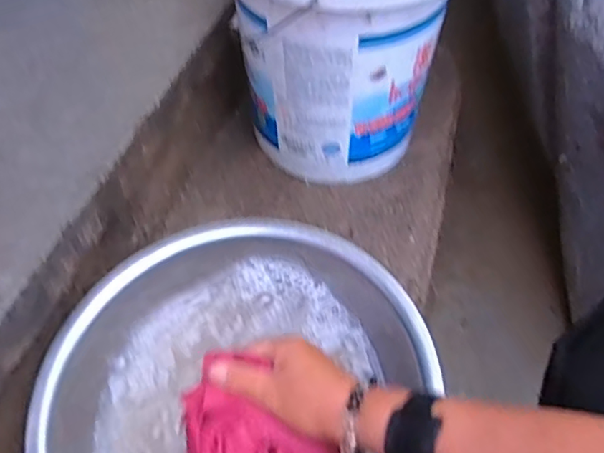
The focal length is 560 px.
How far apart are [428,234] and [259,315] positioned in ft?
0.91

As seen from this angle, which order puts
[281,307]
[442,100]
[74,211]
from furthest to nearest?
[442,100], [281,307], [74,211]

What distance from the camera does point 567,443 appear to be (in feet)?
1.09

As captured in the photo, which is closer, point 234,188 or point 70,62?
point 70,62

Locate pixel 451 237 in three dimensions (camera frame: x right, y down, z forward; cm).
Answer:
(25.6, 1.8, 95.3)

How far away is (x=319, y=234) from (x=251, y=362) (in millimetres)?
214

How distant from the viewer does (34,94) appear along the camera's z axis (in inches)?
25.65

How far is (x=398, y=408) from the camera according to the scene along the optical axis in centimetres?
40.0

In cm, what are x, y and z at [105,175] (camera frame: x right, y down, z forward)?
(-20.6, -5.5, 58.8)

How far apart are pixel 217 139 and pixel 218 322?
1.092ft

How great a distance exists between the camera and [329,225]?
0.80 m

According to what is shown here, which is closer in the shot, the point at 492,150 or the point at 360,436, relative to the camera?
the point at 360,436

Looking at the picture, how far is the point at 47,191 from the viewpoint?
0.57 meters

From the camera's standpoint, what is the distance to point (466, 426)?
37.2 centimetres

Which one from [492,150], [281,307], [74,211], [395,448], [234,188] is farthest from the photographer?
[492,150]

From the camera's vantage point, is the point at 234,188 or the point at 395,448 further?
the point at 234,188

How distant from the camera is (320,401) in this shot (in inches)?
16.82

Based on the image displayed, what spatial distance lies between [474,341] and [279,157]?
41.0 cm

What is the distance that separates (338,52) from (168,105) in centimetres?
21.6

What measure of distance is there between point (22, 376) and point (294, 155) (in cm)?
43.7

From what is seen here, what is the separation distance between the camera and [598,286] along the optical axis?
76.5cm

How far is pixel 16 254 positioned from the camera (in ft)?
1.73

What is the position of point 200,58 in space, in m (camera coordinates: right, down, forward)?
(-0.133, -0.219, 0.714)
